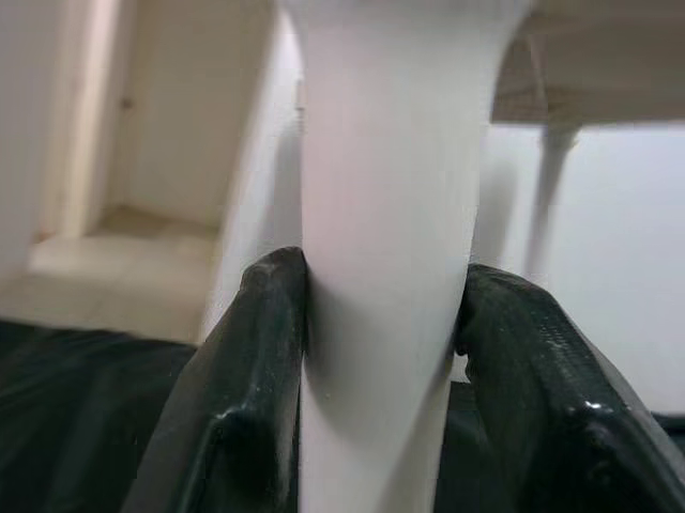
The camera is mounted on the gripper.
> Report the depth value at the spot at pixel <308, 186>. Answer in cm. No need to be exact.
8 cm.
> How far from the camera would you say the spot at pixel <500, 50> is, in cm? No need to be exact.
7 cm.
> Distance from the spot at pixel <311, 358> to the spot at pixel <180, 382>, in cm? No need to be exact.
3 cm.
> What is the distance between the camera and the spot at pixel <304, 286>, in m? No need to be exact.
0.09 m.
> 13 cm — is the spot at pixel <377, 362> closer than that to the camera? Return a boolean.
True
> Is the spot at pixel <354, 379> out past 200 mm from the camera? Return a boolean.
False
